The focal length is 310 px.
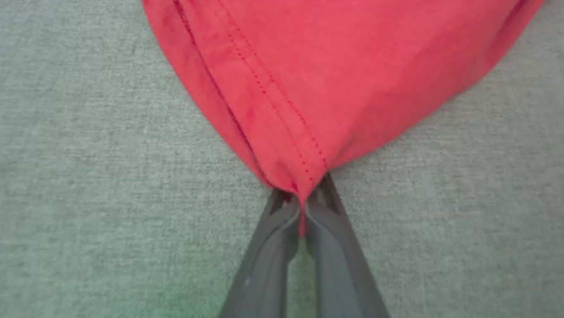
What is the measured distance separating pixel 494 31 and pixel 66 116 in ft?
0.552

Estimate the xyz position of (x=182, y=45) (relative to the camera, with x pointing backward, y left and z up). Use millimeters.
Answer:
(-127, 40, 46)

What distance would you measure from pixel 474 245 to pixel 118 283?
109mm

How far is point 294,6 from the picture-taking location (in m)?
0.132

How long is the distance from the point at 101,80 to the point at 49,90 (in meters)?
0.019

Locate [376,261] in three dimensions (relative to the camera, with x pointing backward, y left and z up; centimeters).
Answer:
(-9.2, -2.9, -3.1)

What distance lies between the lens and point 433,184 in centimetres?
10.1

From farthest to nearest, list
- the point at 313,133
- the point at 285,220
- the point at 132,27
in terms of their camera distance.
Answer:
the point at 132,27 > the point at 313,133 > the point at 285,220

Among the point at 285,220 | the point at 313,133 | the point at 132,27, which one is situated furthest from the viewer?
the point at 132,27

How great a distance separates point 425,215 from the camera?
9.7cm

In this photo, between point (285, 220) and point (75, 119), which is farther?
point (75, 119)

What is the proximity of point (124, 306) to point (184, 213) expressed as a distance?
3.0cm

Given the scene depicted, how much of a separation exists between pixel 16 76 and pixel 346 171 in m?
0.129

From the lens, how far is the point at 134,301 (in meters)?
0.089

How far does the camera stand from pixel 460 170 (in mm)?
103

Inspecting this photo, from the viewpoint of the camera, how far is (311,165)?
3.96 inches

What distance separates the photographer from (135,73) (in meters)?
0.118

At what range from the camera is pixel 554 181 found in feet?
0.334

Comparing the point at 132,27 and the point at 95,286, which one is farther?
the point at 132,27

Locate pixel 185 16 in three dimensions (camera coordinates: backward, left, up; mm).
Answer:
(-133, 41, 61)

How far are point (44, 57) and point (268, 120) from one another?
9.2 centimetres

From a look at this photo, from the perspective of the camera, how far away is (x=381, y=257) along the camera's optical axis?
92 millimetres

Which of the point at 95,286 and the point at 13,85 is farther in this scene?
the point at 13,85
